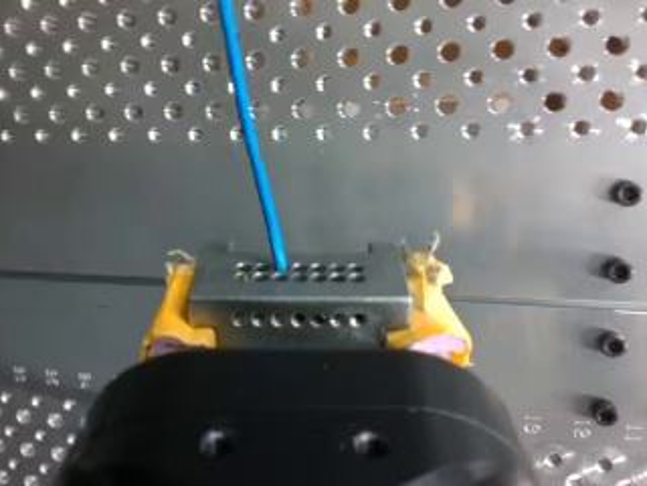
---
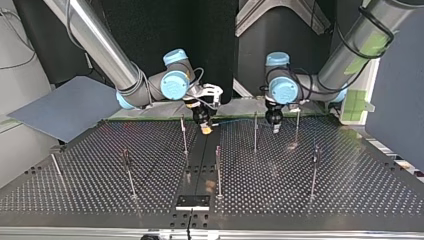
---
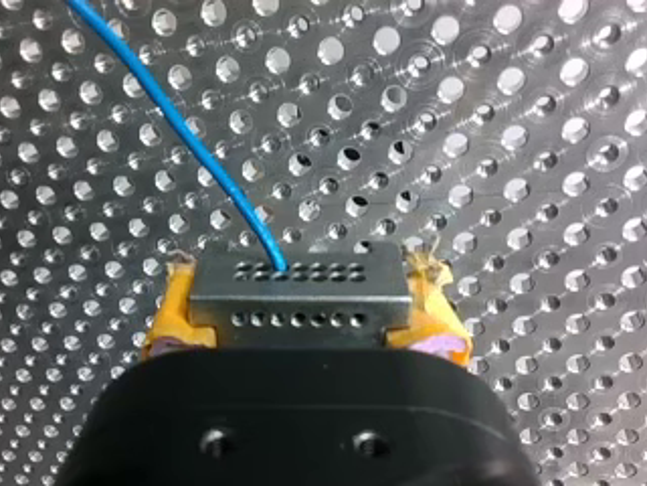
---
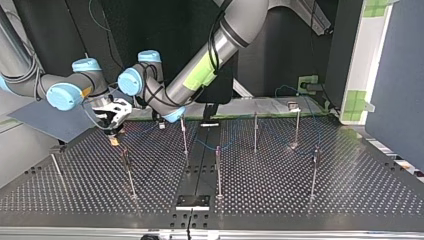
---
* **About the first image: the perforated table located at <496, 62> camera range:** 24.0 centimeters
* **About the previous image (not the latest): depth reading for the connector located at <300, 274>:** 12.2 centimeters
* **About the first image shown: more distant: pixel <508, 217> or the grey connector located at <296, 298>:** pixel <508, 217>
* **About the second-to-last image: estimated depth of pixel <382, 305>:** 11.6 centimeters
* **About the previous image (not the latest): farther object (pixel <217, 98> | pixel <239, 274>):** pixel <217, 98>
